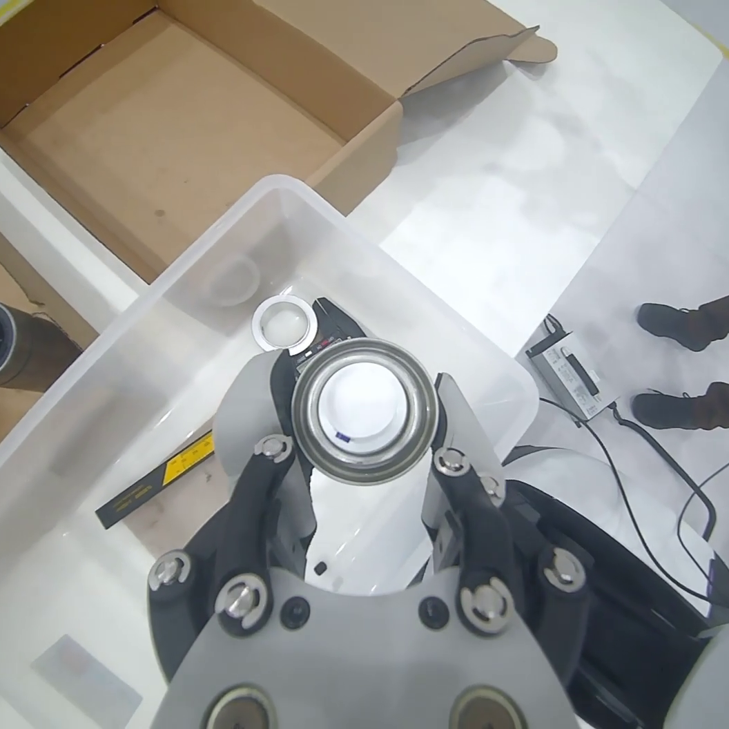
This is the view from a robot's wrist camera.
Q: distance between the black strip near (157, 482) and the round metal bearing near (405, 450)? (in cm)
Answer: 21.4
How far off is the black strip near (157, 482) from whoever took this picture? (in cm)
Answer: 23.5
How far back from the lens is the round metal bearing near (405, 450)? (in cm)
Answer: 10.8
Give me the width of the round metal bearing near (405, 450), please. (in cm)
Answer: 5.0
